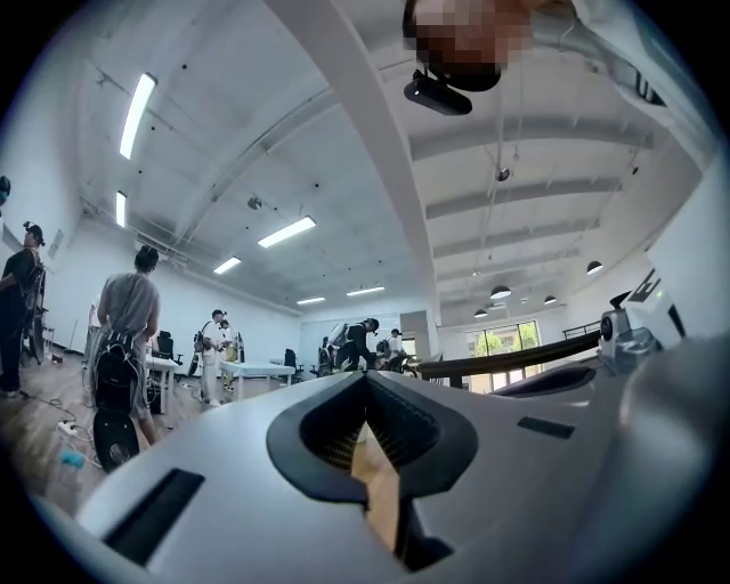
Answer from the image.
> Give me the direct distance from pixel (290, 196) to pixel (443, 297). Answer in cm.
586.2 cm.
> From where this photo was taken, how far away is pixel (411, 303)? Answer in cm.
555.8 cm.
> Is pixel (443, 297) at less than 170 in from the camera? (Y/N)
N.
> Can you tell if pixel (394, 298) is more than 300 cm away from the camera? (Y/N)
Y.
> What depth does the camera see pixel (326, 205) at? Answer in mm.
3140 mm.
